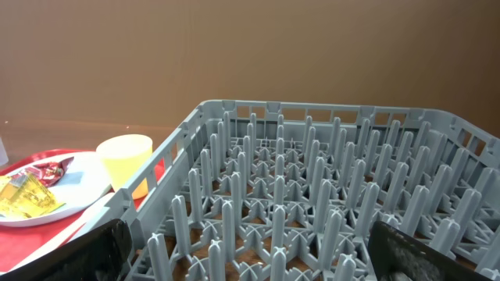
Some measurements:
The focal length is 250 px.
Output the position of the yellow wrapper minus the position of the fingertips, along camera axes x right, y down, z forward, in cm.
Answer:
[-30.4, 5.1, 25.3]
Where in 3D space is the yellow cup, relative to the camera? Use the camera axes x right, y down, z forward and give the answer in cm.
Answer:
[-18.7, 1.9, 38.2]
